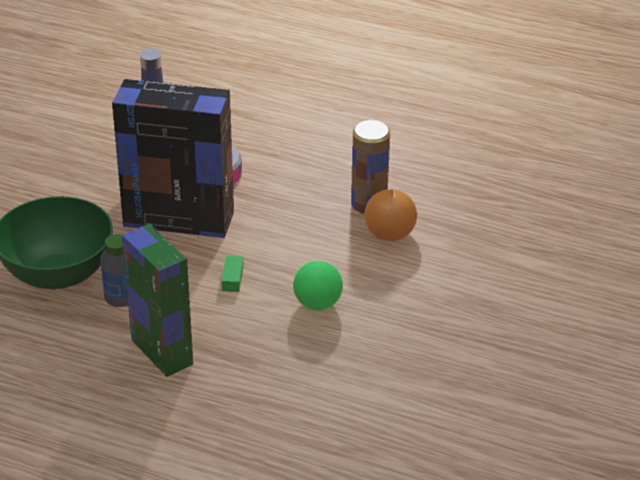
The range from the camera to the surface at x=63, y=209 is 214 cm.
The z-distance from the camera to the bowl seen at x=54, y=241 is 214 cm.
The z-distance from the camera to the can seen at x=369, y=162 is 215 cm.
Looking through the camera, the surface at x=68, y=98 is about 245 cm away.
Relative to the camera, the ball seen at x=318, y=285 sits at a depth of 201 cm.
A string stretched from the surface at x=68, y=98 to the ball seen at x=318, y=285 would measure 66 cm.
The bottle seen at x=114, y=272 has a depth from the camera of 202 cm.
